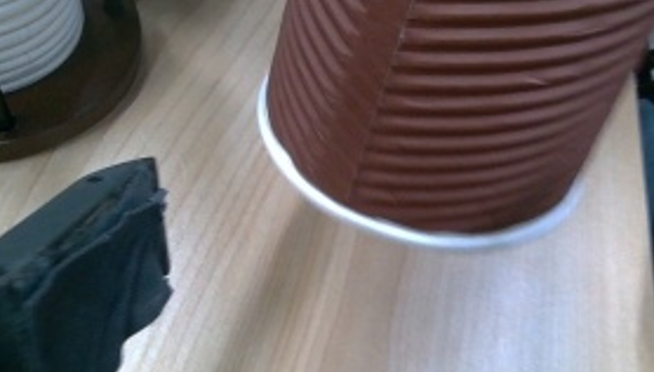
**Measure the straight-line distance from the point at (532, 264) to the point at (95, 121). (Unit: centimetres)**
~18.1 cm

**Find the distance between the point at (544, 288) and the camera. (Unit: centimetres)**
~20.7 cm

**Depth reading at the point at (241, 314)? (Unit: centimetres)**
~17.4 cm

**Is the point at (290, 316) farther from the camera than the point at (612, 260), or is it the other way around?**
the point at (612, 260)

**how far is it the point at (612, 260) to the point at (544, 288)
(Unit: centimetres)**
~4.3 cm

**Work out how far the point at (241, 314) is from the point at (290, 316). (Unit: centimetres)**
~1.7 cm

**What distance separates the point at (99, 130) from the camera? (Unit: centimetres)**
~19.4 cm

